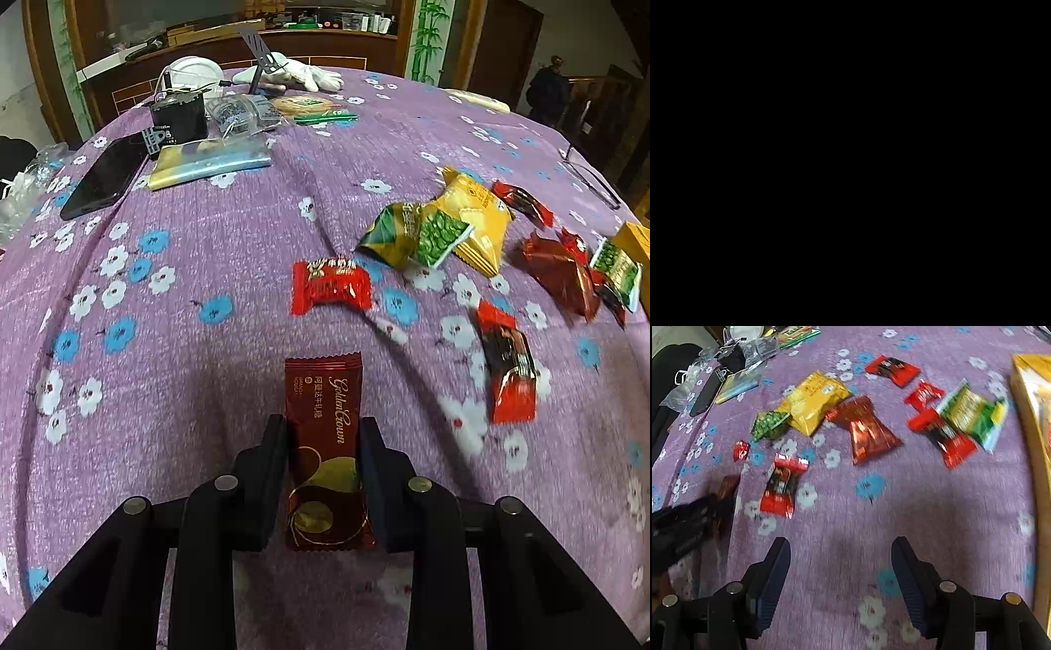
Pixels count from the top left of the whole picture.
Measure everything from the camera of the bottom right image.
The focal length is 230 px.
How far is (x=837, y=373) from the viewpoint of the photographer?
0.290 metres

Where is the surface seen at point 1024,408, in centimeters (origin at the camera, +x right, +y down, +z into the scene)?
(16.8, -7.4, 16.7)

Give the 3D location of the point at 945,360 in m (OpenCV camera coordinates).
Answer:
(0.121, -0.161, 0.245)

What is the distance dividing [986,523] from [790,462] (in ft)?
0.653

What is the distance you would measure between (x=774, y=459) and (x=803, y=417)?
2.42 inches

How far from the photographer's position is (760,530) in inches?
8.89

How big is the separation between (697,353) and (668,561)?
1.574 m

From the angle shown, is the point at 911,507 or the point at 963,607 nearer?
the point at 963,607

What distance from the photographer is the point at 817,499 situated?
22.3cm

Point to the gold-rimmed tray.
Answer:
(1030, 439)

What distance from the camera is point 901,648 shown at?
146mm

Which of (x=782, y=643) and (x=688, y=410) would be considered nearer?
(x=782, y=643)

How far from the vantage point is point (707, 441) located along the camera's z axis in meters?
0.341

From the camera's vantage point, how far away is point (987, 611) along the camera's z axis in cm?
6.4

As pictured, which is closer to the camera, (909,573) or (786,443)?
(909,573)

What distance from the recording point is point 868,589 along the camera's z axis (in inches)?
6.89

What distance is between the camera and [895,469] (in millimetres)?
210

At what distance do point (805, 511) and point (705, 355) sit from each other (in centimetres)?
125.4
